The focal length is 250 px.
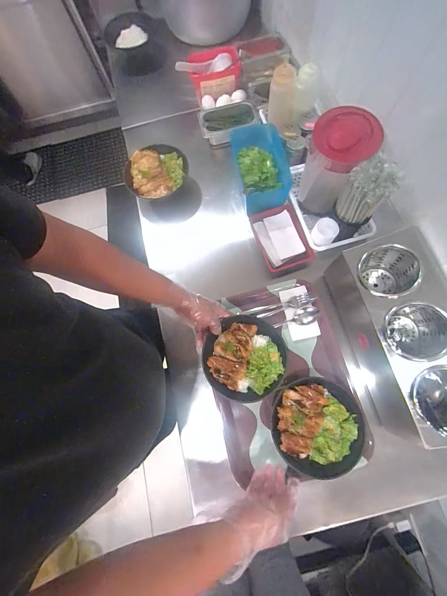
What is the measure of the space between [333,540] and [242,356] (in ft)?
3.879

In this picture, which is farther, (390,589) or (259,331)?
(390,589)

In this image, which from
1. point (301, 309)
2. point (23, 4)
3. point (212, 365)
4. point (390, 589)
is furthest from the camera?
point (23, 4)

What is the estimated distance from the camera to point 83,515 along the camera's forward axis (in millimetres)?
314

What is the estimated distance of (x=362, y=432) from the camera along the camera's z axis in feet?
1.643

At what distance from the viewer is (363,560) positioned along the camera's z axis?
936mm

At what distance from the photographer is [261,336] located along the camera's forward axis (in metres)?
0.577

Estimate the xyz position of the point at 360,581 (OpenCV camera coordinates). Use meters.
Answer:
(0.497, 1.029, 0.907)

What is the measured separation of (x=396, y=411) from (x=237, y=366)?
1.302 ft

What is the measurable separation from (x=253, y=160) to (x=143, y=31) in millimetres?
703

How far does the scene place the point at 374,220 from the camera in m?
0.623

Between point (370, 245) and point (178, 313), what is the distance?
42.5 centimetres

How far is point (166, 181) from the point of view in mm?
703

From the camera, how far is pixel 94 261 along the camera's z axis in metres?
0.441

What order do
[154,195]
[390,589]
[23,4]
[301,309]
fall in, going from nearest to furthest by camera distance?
1. [301,309]
2. [154,195]
3. [390,589]
4. [23,4]

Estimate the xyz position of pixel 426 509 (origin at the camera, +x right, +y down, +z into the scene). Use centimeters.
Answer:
(65.7, 68.6, 81.1)

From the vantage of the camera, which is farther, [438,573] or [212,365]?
[438,573]

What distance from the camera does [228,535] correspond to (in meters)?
0.364

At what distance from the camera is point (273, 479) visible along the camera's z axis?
478 mm

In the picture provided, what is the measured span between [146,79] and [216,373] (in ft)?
3.610

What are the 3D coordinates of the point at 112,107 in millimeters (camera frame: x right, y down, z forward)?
(-745, -1283, 1684)

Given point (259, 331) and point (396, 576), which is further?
point (396, 576)

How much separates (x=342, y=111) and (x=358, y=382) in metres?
0.627
